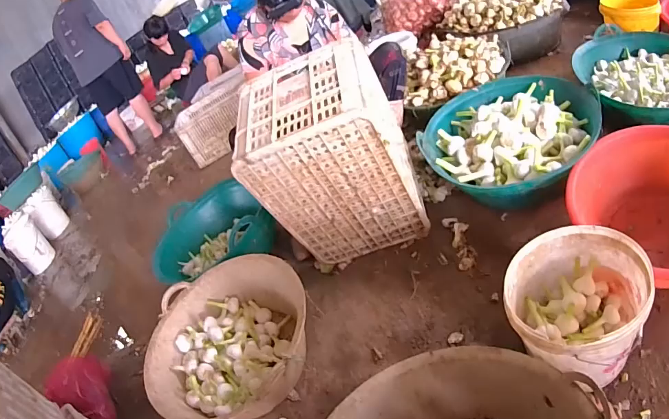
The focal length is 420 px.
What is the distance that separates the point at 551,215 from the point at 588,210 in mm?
141

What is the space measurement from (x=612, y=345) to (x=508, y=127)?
0.753m

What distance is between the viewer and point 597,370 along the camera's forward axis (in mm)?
604

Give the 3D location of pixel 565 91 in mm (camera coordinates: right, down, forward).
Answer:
(732, -383, 1169)

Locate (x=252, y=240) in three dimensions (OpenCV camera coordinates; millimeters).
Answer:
(-276, 104, 1400)

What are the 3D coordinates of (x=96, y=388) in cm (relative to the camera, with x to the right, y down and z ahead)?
(-73.9, 53.1, 105.1)

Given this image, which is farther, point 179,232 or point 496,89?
point 179,232

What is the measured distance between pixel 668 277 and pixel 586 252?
7.83 inches

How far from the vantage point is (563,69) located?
5.287ft

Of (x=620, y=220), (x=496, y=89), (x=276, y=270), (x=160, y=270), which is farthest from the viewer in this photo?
(x=160, y=270)

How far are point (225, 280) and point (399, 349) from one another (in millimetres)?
585

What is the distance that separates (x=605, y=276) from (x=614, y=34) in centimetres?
111.5

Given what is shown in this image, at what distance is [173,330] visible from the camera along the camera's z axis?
1.223 metres

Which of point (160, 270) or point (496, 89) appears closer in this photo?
point (496, 89)

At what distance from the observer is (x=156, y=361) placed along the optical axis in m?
1.111

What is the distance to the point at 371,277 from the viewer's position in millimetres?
1183

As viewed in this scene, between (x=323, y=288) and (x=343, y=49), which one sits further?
(x=323, y=288)

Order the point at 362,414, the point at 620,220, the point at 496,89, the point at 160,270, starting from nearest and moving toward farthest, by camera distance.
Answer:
the point at 362,414 → the point at 620,220 → the point at 496,89 → the point at 160,270

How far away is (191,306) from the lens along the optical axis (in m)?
1.269

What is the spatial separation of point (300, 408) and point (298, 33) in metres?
1.164

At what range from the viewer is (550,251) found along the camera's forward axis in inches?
29.06

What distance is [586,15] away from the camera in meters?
1.977

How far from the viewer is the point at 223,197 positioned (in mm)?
1759
